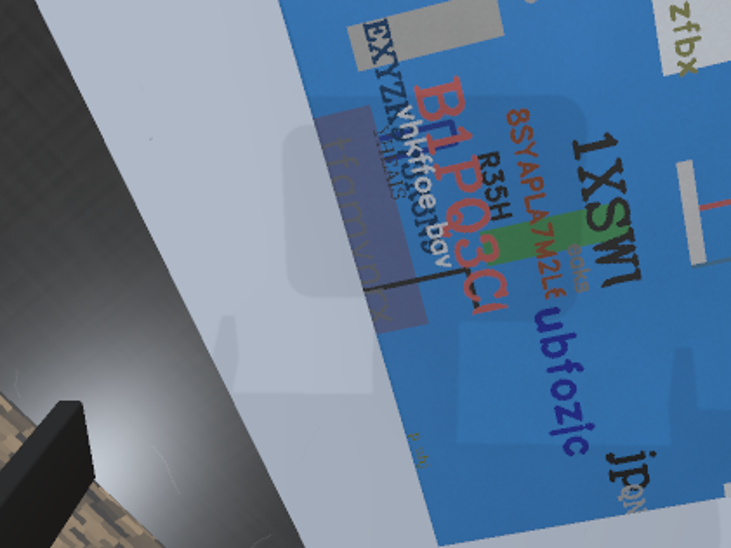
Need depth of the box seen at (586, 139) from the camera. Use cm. Looks like 13.9 centimeters.
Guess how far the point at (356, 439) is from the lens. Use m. I'd say 0.242 meters.
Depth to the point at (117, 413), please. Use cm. I'd estimate 24.8 centimeters.
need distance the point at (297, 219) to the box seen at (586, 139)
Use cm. 9.9 centimeters
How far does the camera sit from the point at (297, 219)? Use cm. About 21.7 centimeters from the camera.
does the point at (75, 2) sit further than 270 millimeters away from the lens no
